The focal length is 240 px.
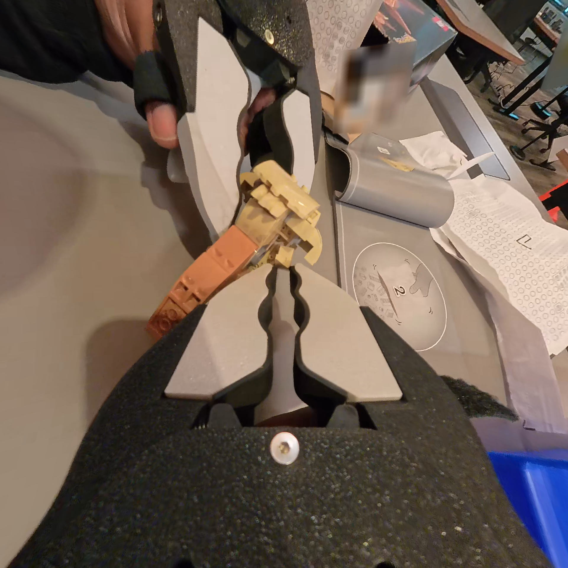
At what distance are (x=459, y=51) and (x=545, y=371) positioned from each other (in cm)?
291.1

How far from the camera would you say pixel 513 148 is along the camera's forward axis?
301.2cm

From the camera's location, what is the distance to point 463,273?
0.277 m

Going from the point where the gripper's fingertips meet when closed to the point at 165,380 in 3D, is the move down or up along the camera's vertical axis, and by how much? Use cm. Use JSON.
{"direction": "down", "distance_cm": 3.7}

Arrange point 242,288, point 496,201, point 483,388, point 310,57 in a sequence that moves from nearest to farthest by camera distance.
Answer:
point 242,288 < point 310,57 < point 483,388 < point 496,201

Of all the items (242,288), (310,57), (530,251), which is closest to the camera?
(242,288)

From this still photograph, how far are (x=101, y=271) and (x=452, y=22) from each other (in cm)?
257.3

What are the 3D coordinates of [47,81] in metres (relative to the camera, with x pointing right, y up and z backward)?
(-0.187, 0.160, -0.188)

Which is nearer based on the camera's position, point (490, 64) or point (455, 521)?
point (455, 521)

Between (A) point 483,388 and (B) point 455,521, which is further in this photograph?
(A) point 483,388

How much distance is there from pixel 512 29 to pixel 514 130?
190.5 cm

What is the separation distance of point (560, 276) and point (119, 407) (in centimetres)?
39.9

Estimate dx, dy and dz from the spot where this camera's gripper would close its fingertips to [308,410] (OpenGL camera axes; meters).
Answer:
(0.017, -0.094, -0.014)

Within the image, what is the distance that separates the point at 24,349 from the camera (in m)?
0.122

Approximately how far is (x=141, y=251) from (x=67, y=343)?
0.067m

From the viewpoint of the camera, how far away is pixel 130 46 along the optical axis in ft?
0.452

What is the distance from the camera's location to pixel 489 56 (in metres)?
1.926

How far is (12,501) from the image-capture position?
102 mm

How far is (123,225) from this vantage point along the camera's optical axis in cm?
16.3

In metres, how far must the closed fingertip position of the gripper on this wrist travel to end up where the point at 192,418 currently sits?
0.098

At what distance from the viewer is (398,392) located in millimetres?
65

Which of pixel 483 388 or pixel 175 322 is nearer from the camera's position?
pixel 175 322

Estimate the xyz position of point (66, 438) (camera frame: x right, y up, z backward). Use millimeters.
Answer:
(-104, -74, -115)

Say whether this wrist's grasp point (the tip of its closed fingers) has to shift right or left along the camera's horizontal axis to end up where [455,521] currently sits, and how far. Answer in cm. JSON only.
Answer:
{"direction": "right", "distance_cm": 3.0}

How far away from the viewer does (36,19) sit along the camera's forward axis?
0.150m

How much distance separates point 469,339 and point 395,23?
39.4 centimetres

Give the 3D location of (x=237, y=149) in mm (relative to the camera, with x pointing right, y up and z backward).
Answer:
(-23, 66, -117)
